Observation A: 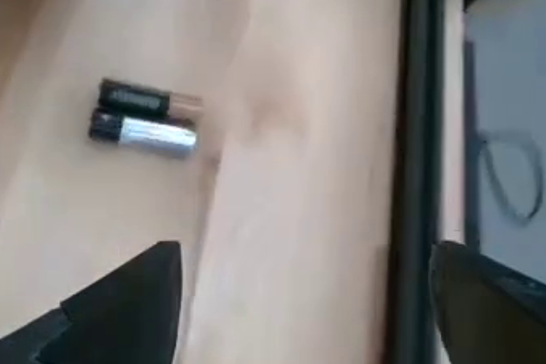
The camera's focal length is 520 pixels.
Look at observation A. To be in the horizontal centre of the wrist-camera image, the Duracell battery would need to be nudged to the right.
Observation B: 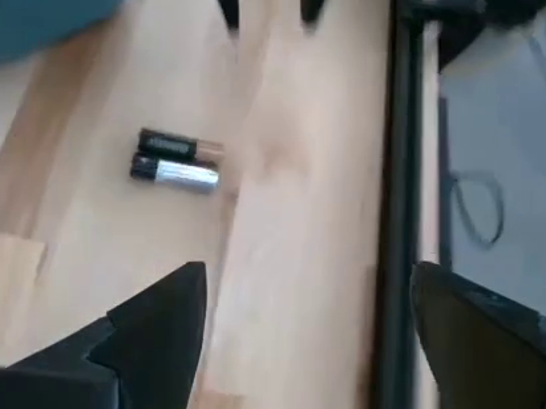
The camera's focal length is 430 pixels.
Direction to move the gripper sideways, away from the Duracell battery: right.
